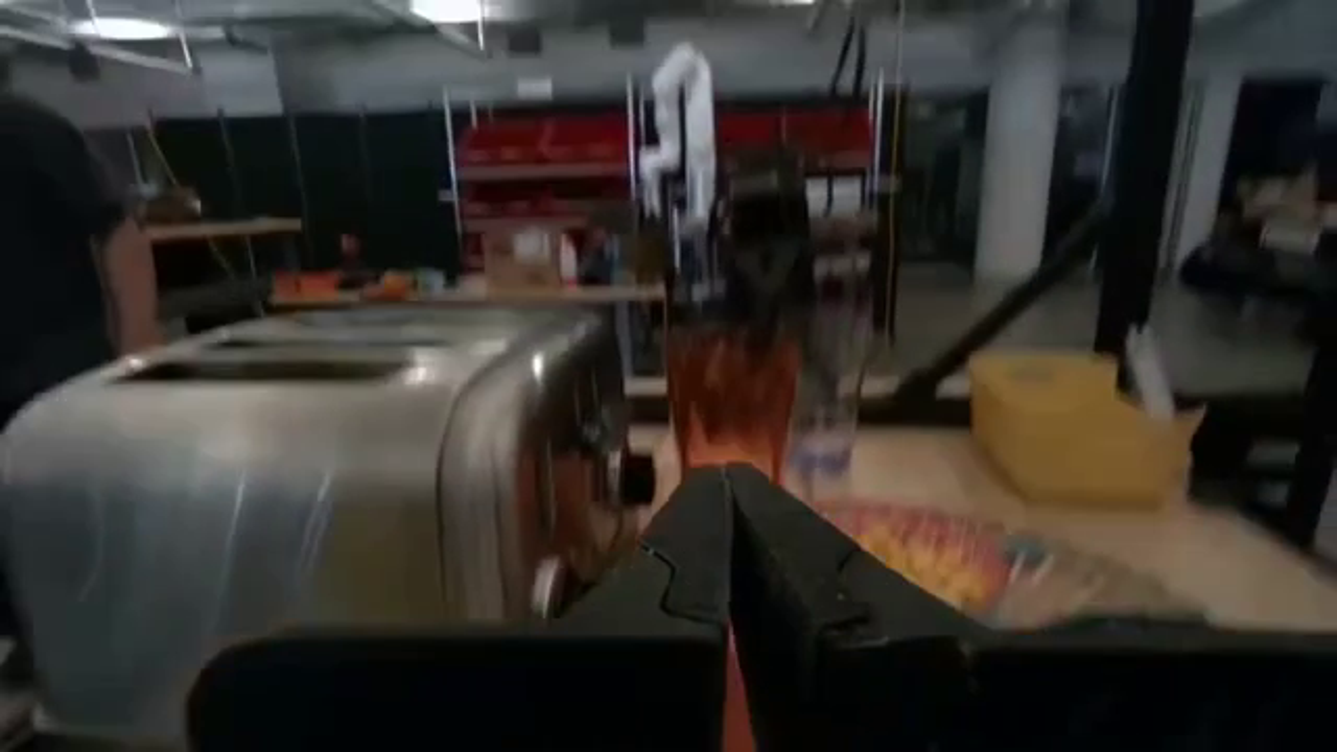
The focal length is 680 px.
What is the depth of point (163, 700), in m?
0.296
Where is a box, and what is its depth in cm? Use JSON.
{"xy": [1083, 452], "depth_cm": 55.0}
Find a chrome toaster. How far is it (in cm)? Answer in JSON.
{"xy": [337, 468], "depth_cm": 26.2}
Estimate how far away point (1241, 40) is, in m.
4.342
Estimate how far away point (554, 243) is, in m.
3.065
